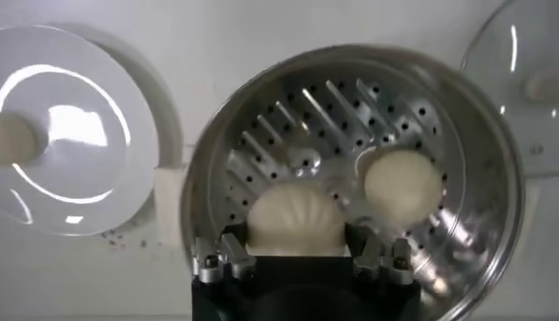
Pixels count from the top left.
Measured from the camera, point (241, 218) is 328 mm away.
The distance from the camera to point (179, 57) is 415 mm.
Of point (251, 151) and point (93, 85), the camera is closer to point (251, 151).
Between point (546, 123) and point (447, 117), the one closer to the camera is point (447, 117).
As the crow flies, point (241, 218) to point (179, 57) is 256 mm.
